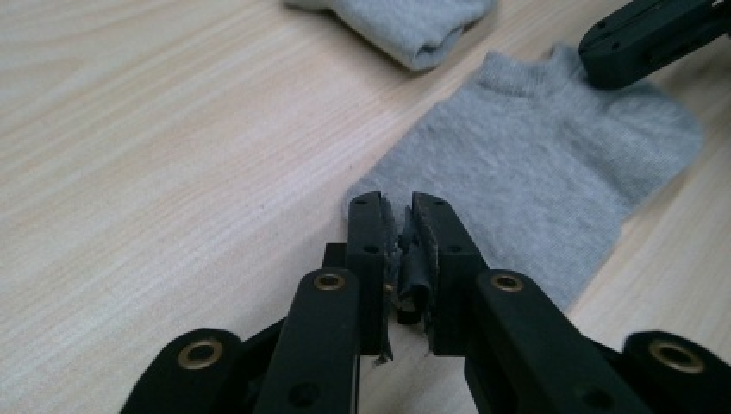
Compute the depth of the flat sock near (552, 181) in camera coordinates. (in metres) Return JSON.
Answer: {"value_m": 0.140}
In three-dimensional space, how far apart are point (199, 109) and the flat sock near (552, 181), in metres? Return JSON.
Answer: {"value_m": 0.136}
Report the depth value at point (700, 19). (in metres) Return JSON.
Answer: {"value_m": 0.132}
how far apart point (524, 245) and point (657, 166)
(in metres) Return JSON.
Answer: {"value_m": 0.061}
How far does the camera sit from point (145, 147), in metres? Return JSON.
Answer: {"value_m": 0.132}
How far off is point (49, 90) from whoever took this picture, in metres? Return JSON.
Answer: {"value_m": 0.139}
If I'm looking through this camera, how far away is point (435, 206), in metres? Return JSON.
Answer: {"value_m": 0.095}
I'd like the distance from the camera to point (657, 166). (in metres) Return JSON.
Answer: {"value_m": 0.137}
